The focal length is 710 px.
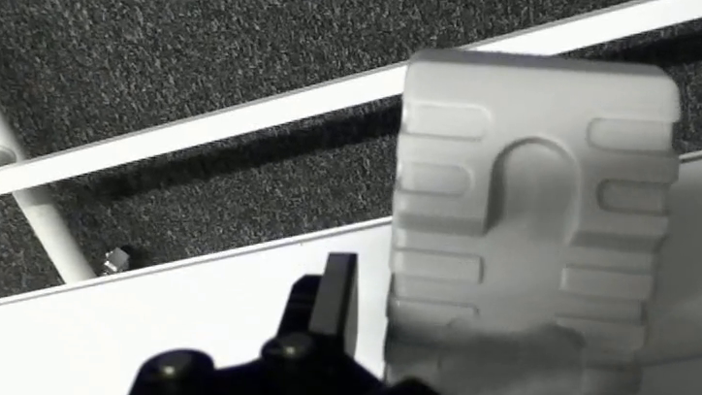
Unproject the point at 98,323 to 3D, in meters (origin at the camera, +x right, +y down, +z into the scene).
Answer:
(-0.089, 0.045, 0.250)

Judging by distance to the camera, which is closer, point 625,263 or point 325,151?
point 625,263

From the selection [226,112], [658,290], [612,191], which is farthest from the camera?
[226,112]

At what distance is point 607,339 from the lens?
0.484ft

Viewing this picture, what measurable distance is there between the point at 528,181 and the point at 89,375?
185mm

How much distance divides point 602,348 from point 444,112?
0.06m

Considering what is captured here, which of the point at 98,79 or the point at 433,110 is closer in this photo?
the point at 433,110

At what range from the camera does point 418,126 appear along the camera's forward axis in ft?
0.49

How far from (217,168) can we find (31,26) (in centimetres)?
27.5

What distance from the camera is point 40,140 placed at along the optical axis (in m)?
0.97

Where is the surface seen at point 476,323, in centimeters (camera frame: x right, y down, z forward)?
(2.8, 2.8, 15.3)

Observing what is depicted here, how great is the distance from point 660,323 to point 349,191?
0.73m

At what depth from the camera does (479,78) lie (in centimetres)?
14.7

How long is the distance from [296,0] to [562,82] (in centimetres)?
73.4

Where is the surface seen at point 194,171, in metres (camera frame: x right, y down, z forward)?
(-0.209, -0.034, 0.963)

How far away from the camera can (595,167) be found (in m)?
0.14

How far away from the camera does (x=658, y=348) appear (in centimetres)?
22.6

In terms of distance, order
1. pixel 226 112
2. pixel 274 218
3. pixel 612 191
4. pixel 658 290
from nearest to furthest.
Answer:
pixel 612 191 < pixel 658 290 < pixel 226 112 < pixel 274 218

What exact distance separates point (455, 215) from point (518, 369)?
0.04 metres

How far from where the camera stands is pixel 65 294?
9.82 inches

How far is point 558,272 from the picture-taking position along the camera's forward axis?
0.485 feet

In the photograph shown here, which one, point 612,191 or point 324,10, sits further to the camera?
point 324,10

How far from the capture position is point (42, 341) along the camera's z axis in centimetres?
25.6
